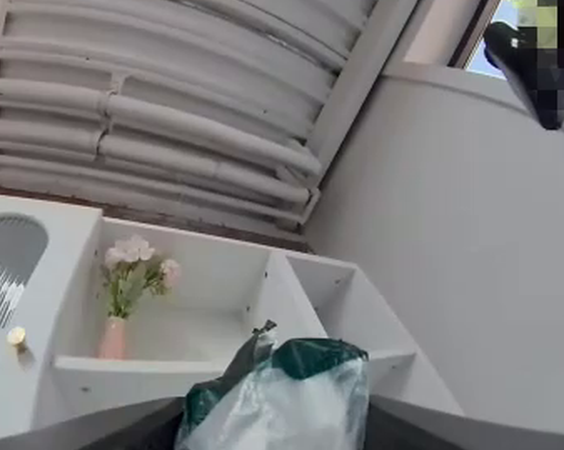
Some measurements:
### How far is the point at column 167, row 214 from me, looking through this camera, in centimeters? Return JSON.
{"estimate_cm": 117.8}

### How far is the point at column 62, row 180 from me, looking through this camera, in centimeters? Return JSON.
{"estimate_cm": 91.7}

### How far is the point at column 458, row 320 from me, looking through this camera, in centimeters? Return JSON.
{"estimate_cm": 72.7}

